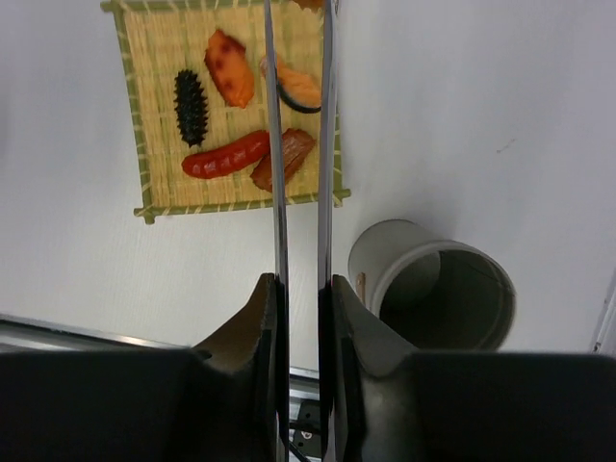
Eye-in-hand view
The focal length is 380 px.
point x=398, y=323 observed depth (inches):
16
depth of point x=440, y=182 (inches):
16
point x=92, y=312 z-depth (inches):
17
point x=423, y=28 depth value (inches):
15
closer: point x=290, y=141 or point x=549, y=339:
point x=290, y=141
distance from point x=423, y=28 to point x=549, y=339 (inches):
15
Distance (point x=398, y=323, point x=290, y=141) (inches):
9
